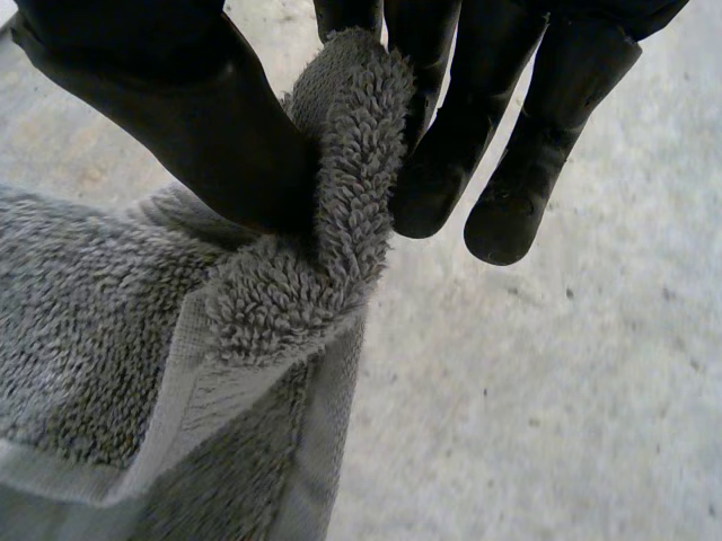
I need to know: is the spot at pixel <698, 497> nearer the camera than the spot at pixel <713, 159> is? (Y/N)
Y.
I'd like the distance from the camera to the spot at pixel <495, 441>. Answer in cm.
47
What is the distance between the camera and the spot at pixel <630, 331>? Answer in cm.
49
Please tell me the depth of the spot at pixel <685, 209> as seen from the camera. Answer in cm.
53
